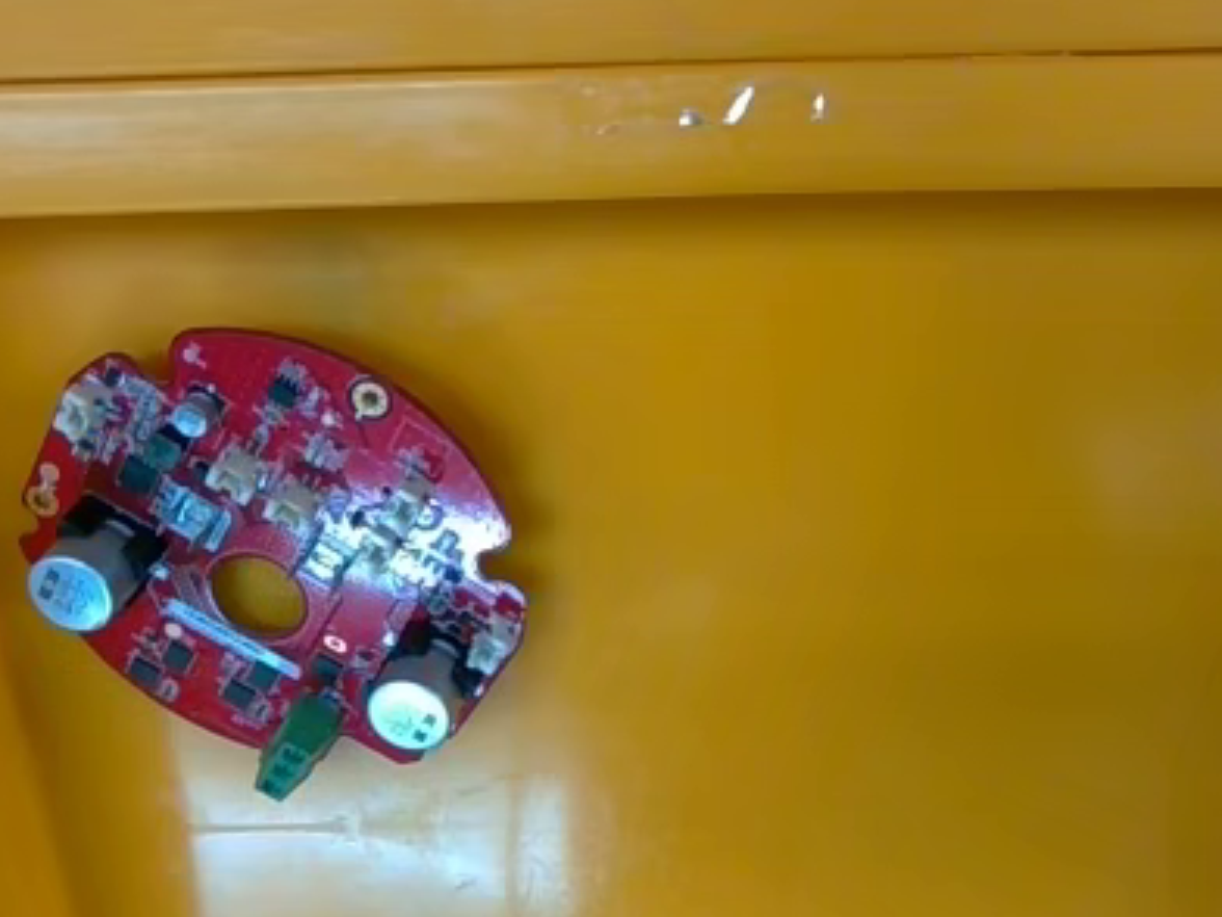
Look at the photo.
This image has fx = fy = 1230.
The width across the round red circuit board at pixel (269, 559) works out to 0.090m.
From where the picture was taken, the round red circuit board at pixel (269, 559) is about 0.224m away.
